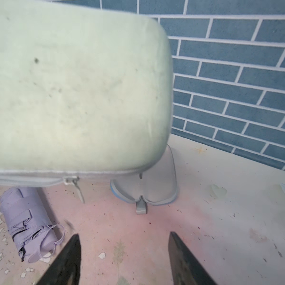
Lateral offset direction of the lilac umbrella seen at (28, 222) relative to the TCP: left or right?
Going by the photo, left.
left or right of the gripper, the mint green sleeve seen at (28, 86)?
From what I can see, left.
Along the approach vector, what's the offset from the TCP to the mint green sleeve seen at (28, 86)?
0.7 inches more.
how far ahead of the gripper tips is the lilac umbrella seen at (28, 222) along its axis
Roughly 5.8 inches ahead of the tips.
